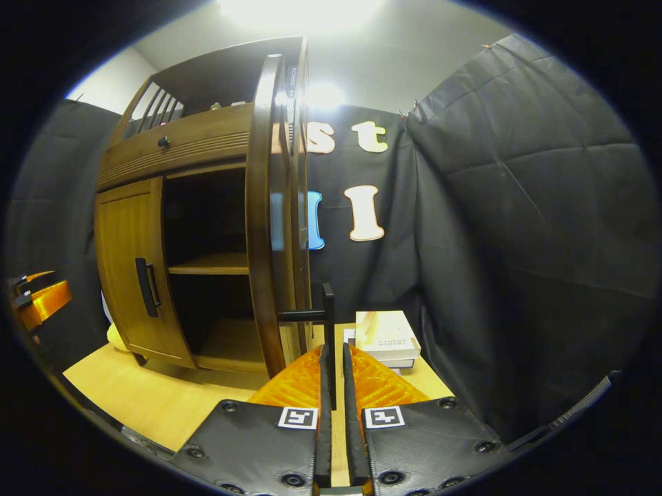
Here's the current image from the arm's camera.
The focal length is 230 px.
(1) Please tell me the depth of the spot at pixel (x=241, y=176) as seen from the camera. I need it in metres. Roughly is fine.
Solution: It's roughly 0.44 m from the lens.
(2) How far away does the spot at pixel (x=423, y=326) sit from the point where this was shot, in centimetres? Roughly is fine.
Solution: 99 cm, roughly.
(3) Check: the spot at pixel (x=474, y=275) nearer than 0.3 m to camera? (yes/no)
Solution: No
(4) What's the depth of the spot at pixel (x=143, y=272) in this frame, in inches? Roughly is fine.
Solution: The camera is 13 in from the spot at pixel (x=143, y=272).
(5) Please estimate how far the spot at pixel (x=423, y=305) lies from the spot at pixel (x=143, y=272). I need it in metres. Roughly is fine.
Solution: They're about 1.13 m apart.
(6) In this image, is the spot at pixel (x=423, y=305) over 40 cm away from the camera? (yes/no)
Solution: Yes
